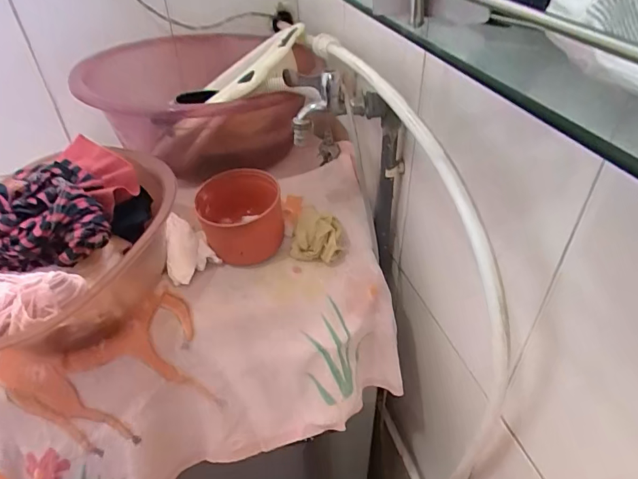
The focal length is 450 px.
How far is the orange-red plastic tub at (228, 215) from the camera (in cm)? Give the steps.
Edge pixels: (239, 168), (239, 266)
Actual span ≈ 12.4 cm
Span in the image = 266 − 168 = 98 px
Depth = focal length × actual span / span in the image = 450 × 12.4 / 98 = 56.9 cm
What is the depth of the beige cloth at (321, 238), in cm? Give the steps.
Edge pixels: (312, 206), (312, 261)
Actual span ≈ 7.1 cm
Span in the image = 261 − 206 = 55 px
Depth = focal length × actual span / span in the image = 450 × 7.1 / 55 = 58.1 cm
